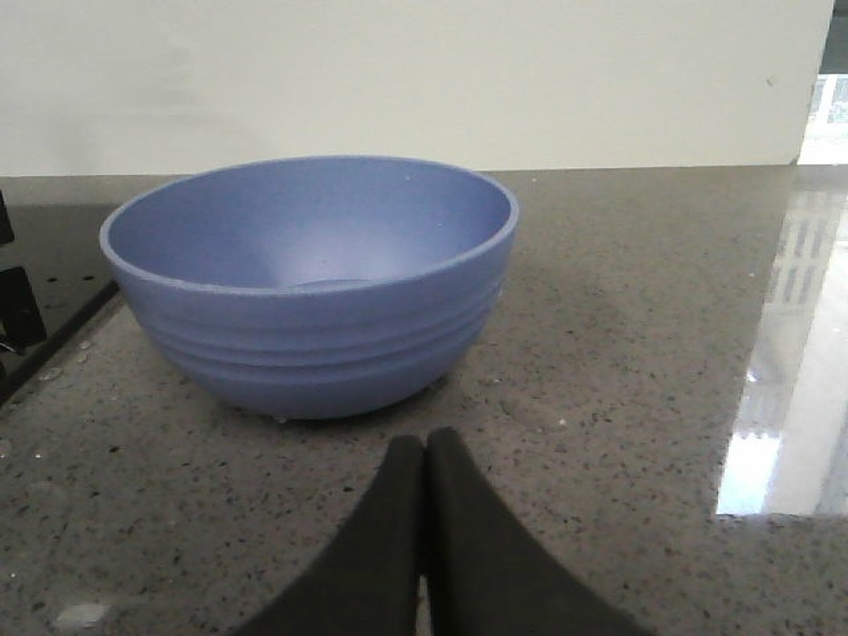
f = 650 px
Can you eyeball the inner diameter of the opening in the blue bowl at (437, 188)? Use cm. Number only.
14.2
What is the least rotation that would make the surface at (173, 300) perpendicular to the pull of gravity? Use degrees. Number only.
82
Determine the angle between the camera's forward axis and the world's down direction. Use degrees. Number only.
62
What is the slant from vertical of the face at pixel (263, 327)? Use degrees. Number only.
8
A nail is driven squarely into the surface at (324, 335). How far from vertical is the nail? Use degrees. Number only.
78
